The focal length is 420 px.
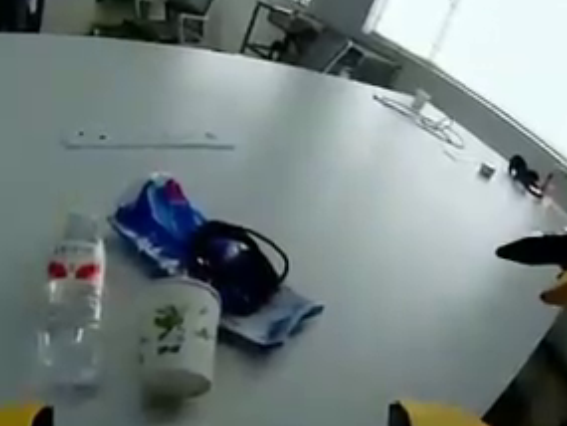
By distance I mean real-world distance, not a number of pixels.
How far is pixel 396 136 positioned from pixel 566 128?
1552 millimetres

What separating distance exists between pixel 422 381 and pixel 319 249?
8.65 inches

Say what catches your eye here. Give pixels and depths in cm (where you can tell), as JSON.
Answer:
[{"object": "thin white strip", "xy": [148, 142], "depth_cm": 61.9}, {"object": "white paper cup", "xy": [178, 341], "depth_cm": 28.8}, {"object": "clear plastic bottle", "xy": [72, 299]}, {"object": "blue packet", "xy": [158, 221], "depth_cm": 41.9}, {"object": "dark coiled cable", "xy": [237, 265]}]

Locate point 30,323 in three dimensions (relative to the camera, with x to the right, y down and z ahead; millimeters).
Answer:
(-208, 92, 296)

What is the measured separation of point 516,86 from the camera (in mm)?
2210

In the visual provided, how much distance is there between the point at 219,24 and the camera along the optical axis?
3.829m

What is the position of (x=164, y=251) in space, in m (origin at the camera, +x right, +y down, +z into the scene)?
(-0.118, 0.038, 0.404)

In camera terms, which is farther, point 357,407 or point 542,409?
point 542,409

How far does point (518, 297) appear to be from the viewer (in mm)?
701

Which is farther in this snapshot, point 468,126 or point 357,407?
point 468,126

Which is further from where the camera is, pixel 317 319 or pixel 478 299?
pixel 478 299

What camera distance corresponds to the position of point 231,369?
35.0 cm

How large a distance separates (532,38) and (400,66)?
3.149 feet

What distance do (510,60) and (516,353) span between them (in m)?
2.276

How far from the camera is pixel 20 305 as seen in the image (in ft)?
0.998

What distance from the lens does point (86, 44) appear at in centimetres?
93.4

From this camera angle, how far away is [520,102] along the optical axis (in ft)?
7.259

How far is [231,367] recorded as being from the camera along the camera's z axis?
1.152 feet
